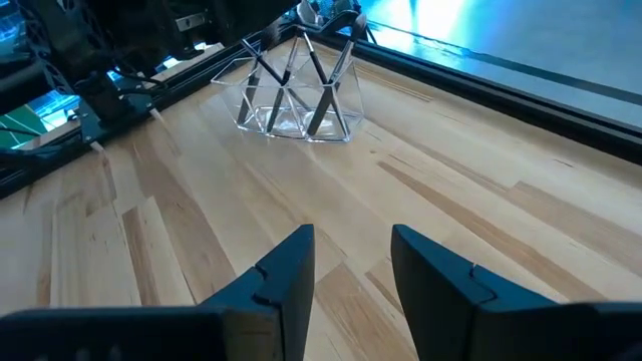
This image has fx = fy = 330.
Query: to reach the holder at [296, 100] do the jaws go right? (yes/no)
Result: no
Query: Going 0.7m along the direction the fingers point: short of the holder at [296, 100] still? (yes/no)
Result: no
